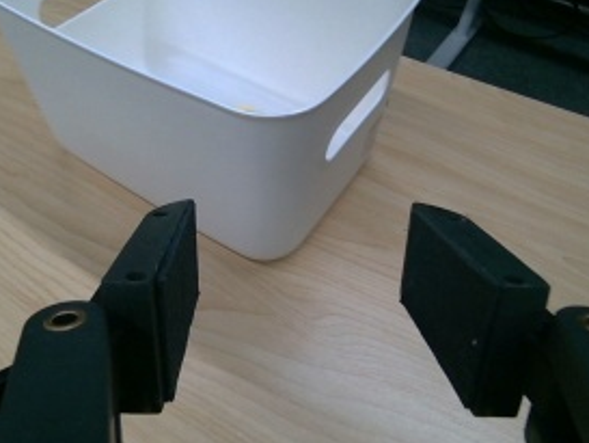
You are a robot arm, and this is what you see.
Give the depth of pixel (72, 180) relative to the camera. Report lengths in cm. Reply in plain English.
From the look of it, pixel (72, 180) is 38.0 centimetres from the camera.
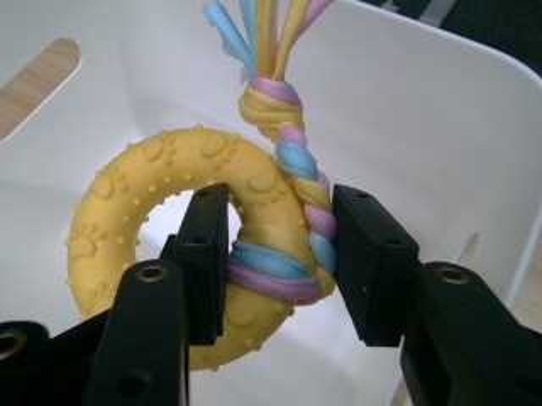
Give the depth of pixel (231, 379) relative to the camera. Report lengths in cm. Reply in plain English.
From the look of it, pixel (231, 379) is 23.3 centimetres from the camera.
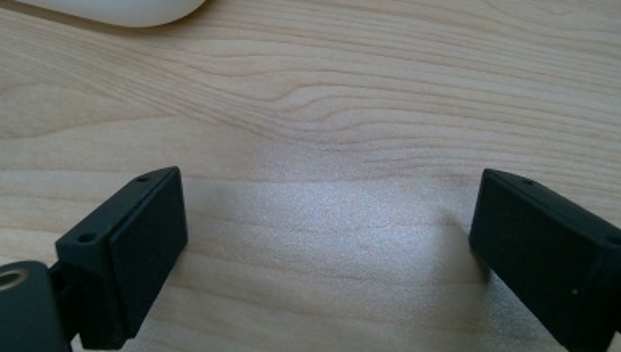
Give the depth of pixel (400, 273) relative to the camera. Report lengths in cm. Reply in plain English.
From the look of it, pixel (400, 273) is 9.7 centimetres from the camera.
